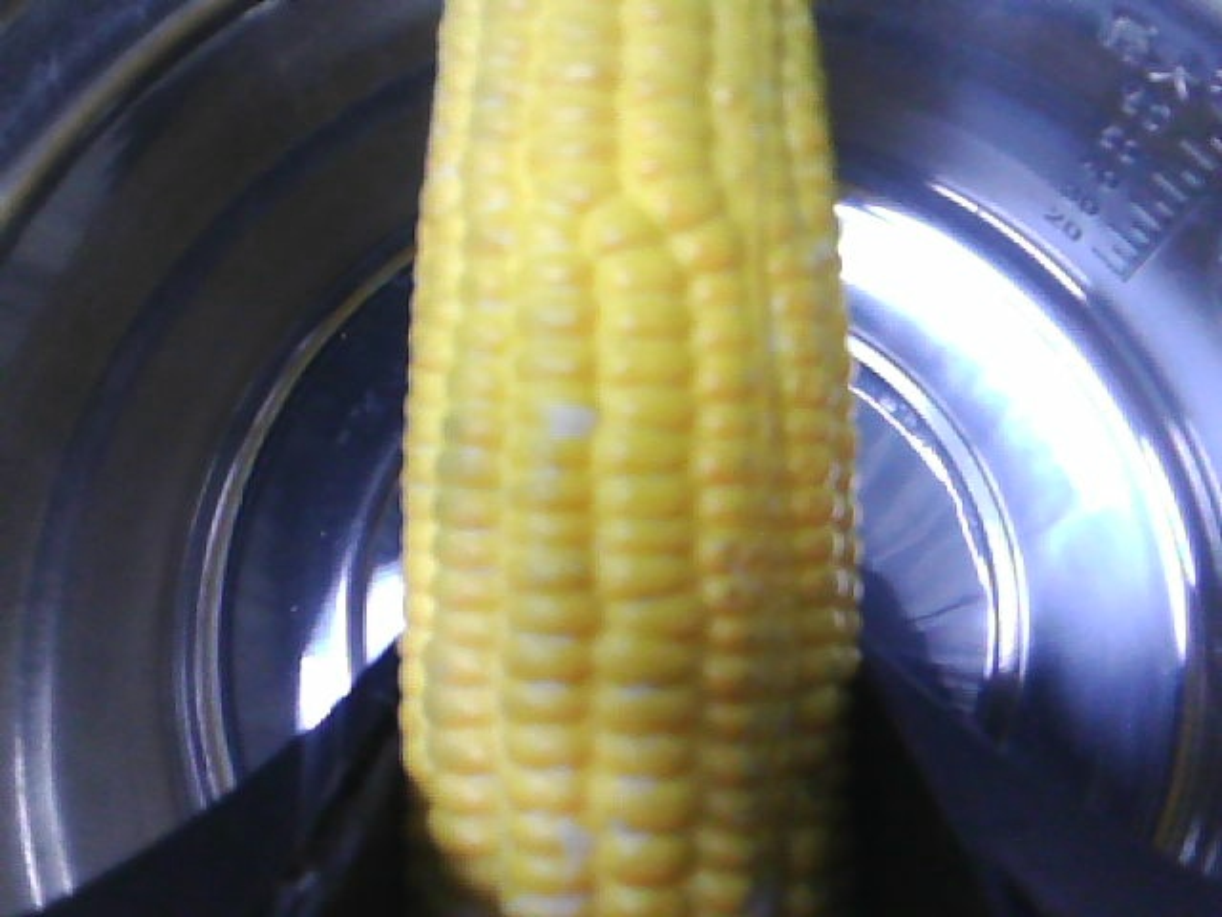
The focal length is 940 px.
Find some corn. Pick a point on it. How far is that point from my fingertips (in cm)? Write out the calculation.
Where the fingertips would meet: pixel (628, 694), depth ≈ 11.7 cm
Corn: pixel (631, 658), depth ≈ 7.9 cm
Forward = object depth - fingertip depth = 7.9 - 11.7 = -3.8 cm
Right of the fingertips ≈ -0.1 cm
Down from the fingertips ≈ -1.3 cm
Straight-line distance = √(forward² + right² + down²) = √((-3.8)² + (-0.1)² + (-1.3)²) = 4.0 cm
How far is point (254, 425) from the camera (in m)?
0.179
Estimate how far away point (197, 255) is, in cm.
15.8
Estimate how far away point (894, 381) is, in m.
0.181
